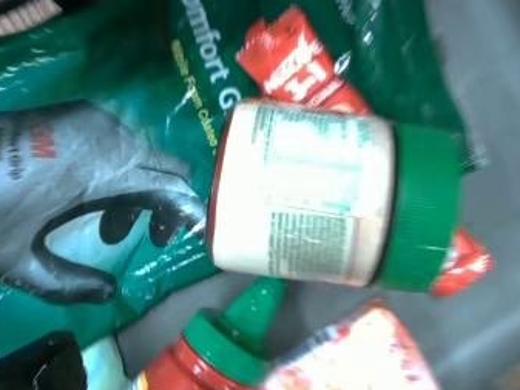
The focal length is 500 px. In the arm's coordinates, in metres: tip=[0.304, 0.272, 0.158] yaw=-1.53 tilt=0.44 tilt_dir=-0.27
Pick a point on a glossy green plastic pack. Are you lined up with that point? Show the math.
Glossy green plastic pack: pixel (25, 142)
Spot straight below the gripper: (291, 267)
Offset right in the picture: about -0.090 m
Offset up in the picture: about 0.043 m
Picture right, in the arm's axes = (cos(yaw), sin(yaw)) = (cos(-1.53), sin(-1.53)) = (0.041, -0.999)
Picture up, in the arm's axes = (-sin(yaw), cos(yaw)) = (0.999, 0.041)
Move = offset right * picture right + offset up * picture up = -0.090 * (0.041, -0.999) + 0.043 * (0.999, 0.041) = (0.039, 0.092) m
Goal = tip + move = (0.304, 0.272) + (0.039, 0.092) = (0.343, 0.364) m
Distance to move = sqrt(0.039^2 + 0.092^2) = 0.100 m
Lined up (within 0.02 m)? 0.100 >= 0.02, so no
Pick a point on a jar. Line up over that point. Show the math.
Jar: pixel (334, 201)
Spot straight below the gripper: (291, 267)
Offset right in the picture: about 0.014 m
Offset up in the picture: about 0.023 m
Picture right, in the arm's axes = (cos(yaw), sin(yaw)) = (cos(-1.53), sin(-1.53)) = (0.041, -0.999)
Picture up, in the arm's axes = (-sin(yaw), cos(yaw)) = (0.999, 0.041)
Move = offset right * picture right + offset up * picture up = 0.014 * (0.041, -0.999) + 0.023 * (0.999, 0.041) = (0.024, -0.013) m
Goal = tip + move = (0.304, 0.272) + (0.024, -0.013) = (0.328, 0.259) m
Distance to move = sqrt(0.024^2 + (-0.013)^2) = 0.027 m
Lined up before the move (within 0.02 m)? 0.027 >= 0.02, so no
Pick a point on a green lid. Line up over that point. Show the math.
Green lid: pixel (224, 338)
Spot straight below the gripper: (291, 267)
Offset right in the picture: about -0.024 m
Offset up in the picture: about -0.035 m
Picture right, in the arm's axes = (cos(yaw), sin(yaw)) = (cos(-1.53), sin(-1.53)) = (0.041, -0.999)
Picture up, in the arm's axes = (-sin(yaw), cos(yaw)) = (0.999, 0.041)
Move = offset right * picture right + offset up * picture up = -0.024 * (0.041, -0.999) + (-0.035) * (0.999, 0.041) = (-0.036, 0.023) m
Goal = tip + move = (0.304, 0.272) + (-0.036, 0.023) = (0.268, 0.295) m
Distance to move = sqrt((-0.036)^2 + 0.023^2) = 0.043 m
Lined up before the move (within 0.02 m)? 0.043 >= 0.02, so no
